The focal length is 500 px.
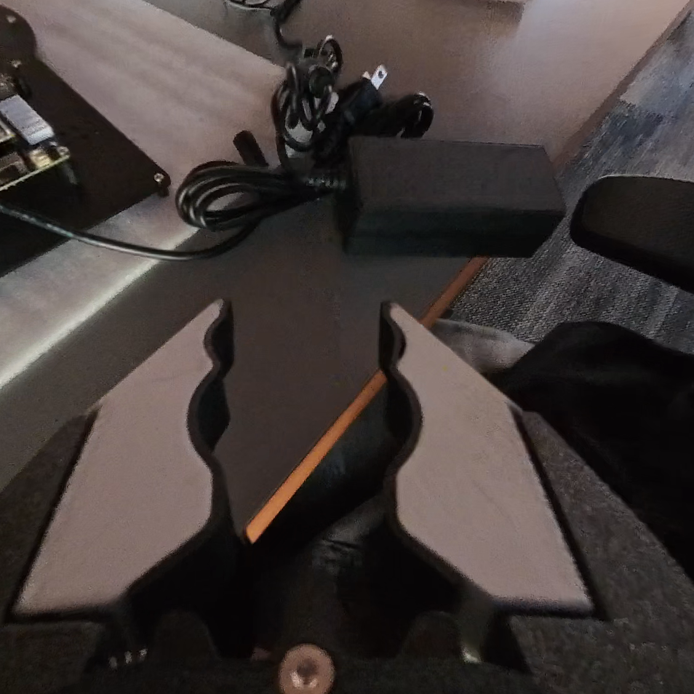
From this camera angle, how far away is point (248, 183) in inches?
9.48

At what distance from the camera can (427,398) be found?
9.8 cm

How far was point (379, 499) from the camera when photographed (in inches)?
11.10

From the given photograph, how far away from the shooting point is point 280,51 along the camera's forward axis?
34.4 centimetres

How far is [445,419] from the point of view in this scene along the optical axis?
9.3 centimetres

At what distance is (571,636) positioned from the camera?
0.06m

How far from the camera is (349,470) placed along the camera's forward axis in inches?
11.14

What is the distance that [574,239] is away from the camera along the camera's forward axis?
35.0 centimetres

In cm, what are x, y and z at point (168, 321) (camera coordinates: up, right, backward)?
(1.2, -8.3, -22.4)

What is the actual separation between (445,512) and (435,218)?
0.18m

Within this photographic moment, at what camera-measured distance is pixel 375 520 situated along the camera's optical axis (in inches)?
10.75

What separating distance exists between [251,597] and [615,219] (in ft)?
1.04

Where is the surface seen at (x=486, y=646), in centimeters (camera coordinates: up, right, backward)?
(-4.0, 1.8, -6.7)

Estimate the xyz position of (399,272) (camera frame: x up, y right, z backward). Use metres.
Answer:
(0.036, 0.025, -0.248)
